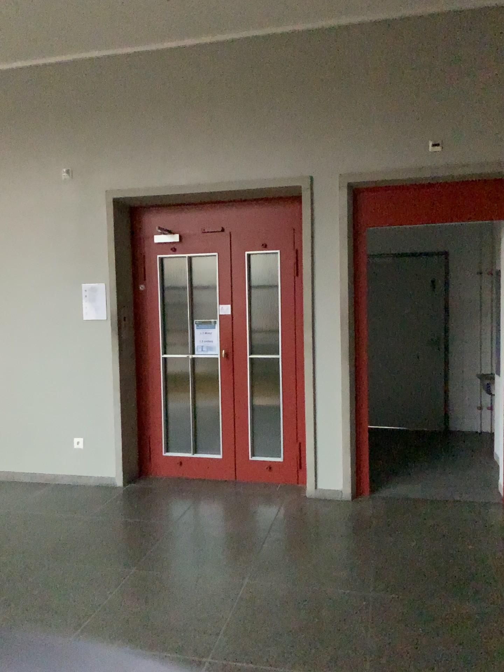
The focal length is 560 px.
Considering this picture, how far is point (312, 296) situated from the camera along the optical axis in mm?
4328

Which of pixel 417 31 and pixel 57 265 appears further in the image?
pixel 57 265

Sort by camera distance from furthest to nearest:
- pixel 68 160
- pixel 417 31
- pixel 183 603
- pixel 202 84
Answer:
pixel 68 160 > pixel 202 84 > pixel 417 31 > pixel 183 603

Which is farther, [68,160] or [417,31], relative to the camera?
[68,160]

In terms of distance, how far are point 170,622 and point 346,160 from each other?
3233mm

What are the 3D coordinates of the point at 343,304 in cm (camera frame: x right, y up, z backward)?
(70, 18, -420)

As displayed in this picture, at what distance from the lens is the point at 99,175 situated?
15.2 feet

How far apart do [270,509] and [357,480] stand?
2.40 feet

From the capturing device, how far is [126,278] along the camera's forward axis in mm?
4836

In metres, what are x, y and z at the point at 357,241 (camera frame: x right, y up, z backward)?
(0.80, 0.66, -4.20)

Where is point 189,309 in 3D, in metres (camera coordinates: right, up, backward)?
(-0.53, 0.16, -4.78)

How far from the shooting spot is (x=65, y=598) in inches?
113

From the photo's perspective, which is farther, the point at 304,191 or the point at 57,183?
the point at 57,183

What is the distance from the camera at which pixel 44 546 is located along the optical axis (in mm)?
3488

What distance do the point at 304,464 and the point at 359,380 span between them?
0.85m

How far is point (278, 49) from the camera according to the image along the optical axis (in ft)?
13.9

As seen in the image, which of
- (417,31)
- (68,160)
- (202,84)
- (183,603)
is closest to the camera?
(183,603)

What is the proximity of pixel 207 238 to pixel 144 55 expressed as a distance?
1.54 metres

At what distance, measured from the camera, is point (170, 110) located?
14.6 ft

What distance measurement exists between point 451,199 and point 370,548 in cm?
249

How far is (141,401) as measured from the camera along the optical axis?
4.91 metres

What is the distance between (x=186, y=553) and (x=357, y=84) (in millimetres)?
3450

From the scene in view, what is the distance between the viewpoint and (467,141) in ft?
12.9
